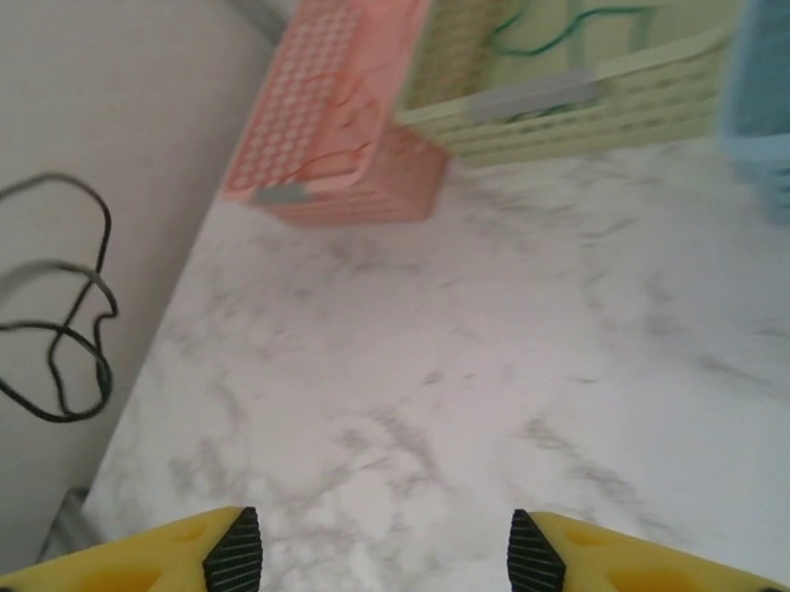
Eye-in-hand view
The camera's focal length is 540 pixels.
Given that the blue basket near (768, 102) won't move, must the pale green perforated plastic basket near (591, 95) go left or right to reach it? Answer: Right.
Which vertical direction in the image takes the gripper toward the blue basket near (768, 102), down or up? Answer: Up.
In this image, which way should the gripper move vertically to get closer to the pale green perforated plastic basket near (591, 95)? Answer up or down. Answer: Up.
